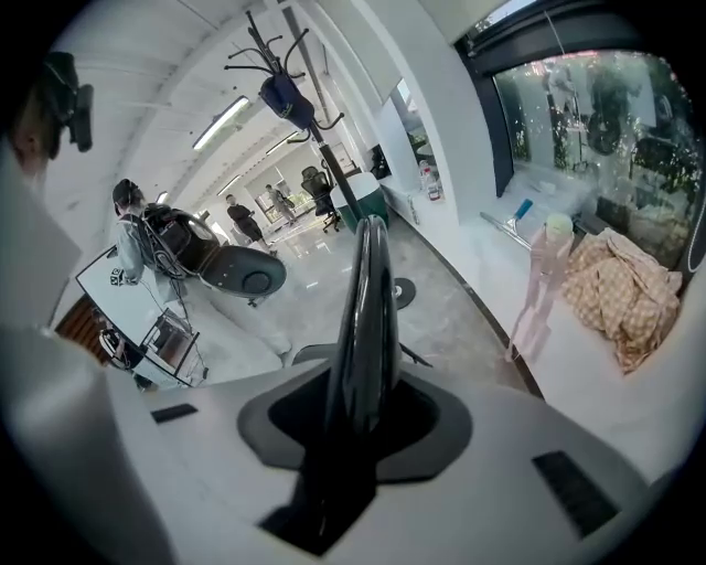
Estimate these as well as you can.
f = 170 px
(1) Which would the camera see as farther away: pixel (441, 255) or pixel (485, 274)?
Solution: Pixel (441, 255)
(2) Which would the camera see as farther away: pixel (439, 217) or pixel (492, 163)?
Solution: Pixel (439, 217)
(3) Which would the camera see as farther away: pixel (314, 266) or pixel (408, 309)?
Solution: Pixel (314, 266)
